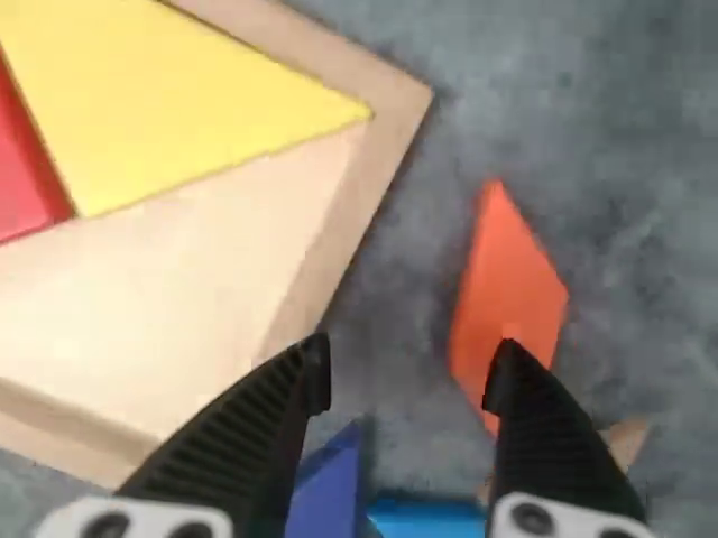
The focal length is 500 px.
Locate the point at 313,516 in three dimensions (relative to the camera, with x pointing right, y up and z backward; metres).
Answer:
(-0.015, -0.064, -0.132)

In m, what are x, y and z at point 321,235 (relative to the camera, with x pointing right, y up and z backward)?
(-0.011, 0.008, -0.119)

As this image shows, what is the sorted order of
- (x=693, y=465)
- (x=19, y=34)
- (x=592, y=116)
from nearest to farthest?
(x=19, y=34), (x=592, y=116), (x=693, y=465)

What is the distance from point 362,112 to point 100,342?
85 millimetres

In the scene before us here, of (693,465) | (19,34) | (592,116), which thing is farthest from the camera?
(693,465)

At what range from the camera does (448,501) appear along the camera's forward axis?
144mm

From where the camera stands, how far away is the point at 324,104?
112mm

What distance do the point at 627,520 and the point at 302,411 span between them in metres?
0.063

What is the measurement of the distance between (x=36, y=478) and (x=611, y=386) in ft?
0.514

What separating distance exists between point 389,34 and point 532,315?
7.6cm

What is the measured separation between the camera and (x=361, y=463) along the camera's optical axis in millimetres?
140

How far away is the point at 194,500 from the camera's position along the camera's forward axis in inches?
3.03

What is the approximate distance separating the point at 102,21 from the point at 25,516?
12.8cm

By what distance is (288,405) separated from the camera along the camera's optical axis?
9.9 centimetres

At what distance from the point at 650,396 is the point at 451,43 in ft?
0.354

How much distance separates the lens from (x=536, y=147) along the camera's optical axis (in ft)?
0.410

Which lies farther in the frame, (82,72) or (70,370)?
(70,370)

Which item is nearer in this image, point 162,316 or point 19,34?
point 19,34

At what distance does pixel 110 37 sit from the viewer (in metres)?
0.105

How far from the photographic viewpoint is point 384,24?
0.118m

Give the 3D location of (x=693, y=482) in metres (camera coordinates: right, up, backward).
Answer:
(0.094, -0.062, -0.147)

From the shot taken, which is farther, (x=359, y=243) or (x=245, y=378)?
(x=359, y=243)

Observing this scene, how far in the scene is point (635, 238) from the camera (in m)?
0.131
